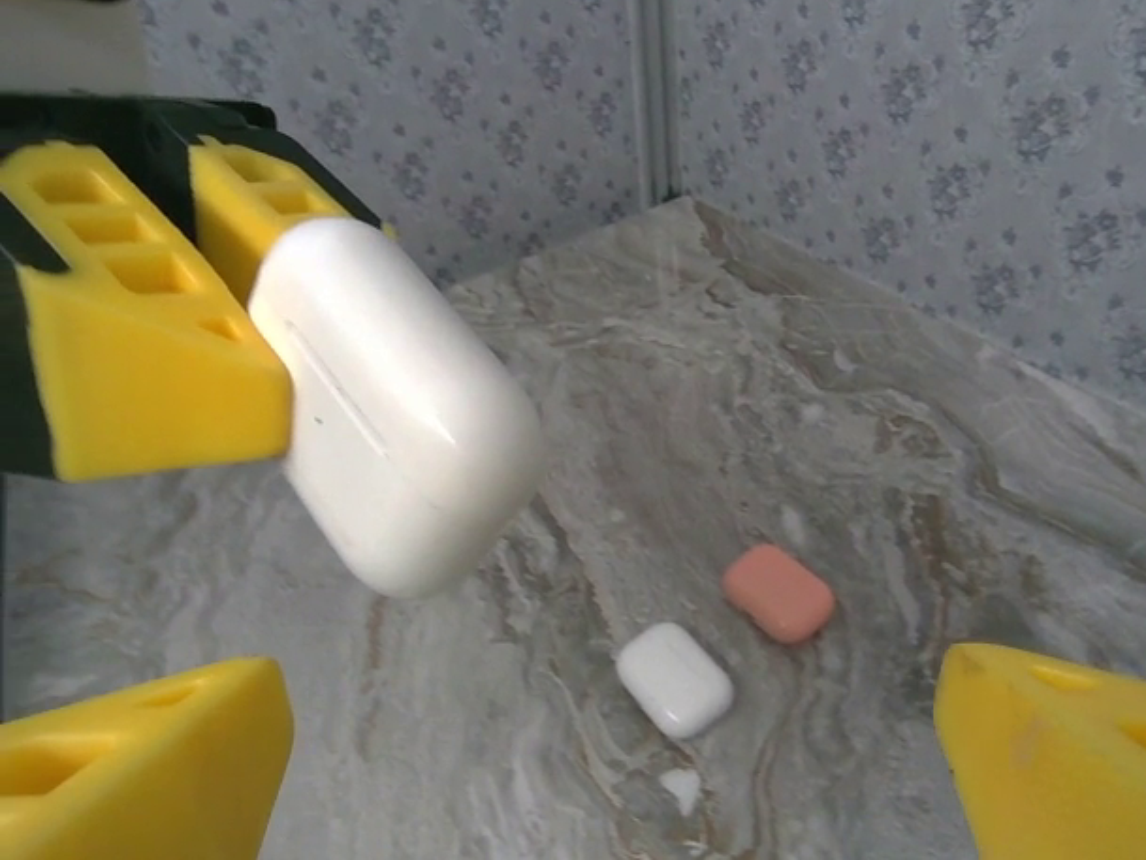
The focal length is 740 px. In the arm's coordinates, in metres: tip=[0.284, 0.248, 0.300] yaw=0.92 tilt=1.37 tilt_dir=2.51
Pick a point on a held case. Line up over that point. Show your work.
Held case: pixel (397, 411)
Where the gripper would land: below the picture
Gap right in the picture ~ -0.025 m
Gap up in the picture ~ 0.019 m
Picture right, in the arm's axes = (cos(yaw), sin(yaw)) = (cos(0.92), sin(0.92)) = (0.606, 0.796)
Picture up, in the arm's axes = (-sin(yaw), cos(yaw)) = (-0.796, 0.606)
Move = gap right * picture right + gap up * picture up = -0.025 * (0.606, 0.796) + 0.019 * (-0.796, 0.606) = (-0.030, -0.008) m
Goal = tip + move = (0.284, 0.248) + (-0.030, -0.008) = (0.254, 0.240) m
Distance to move = sqrt((-0.030)**2 + (-0.008)**2) = 0.031 m
Lined up before the move (within 0.02 m)? 0.031 >= 0.02, so no
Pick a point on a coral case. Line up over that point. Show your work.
Coral case: pixel (781, 595)
Where the gripper would land: below the picture
Gap right in the picture ~ 0.076 m
Gap up in the picture ~ 0.207 m
Picture right, in the arm's axes = (cos(yaw), sin(yaw)) = (cos(0.92), sin(0.92)) = (0.606, 0.796)
Picture up, in the arm's axes = (-sin(yaw), cos(yaw)) = (-0.796, 0.606)
Move = gap right * picture right + gap up * picture up = 0.076 * (0.606, 0.796) + 0.207 * (-0.796, 0.606) = (-0.119, 0.186) m
Goal = tip + move = (0.284, 0.248) + (-0.119, 0.186) = (0.165, 0.434) m
Distance to move = sqrt((-0.119)**2 + 0.186**2) = 0.221 m
Lined up before the move (within 0.02 m)? 0.221 >= 0.02, so no
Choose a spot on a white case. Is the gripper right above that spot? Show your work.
White case: pixel (676, 680)
Where the gripper would land: below the picture
Gap right in the picture ~ 0.014 m
Gap up in the picture ~ 0.159 m
Picture right, in the arm's axes = (cos(yaw), sin(yaw)) = (cos(0.92), sin(0.92)) = (0.606, 0.796)
Picture up, in the arm's axes = (-sin(yaw), cos(yaw)) = (-0.796, 0.606)
Move = gap right * picture right + gap up * picture up = 0.014 * (0.606, 0.796) + 0.159 * (-0.796, 0.606) = (-0.118, 0.107) m
Goal = tip + move = (0.284, 0.248) + (-0.118, 0.107) = (0.166, 0.355) m
Distance to move = sqrt((-0.118)**2 + 0.107**2) = 0.159 m
Lined up (within 0.02 m)? 0.159 >= 0.02, so no
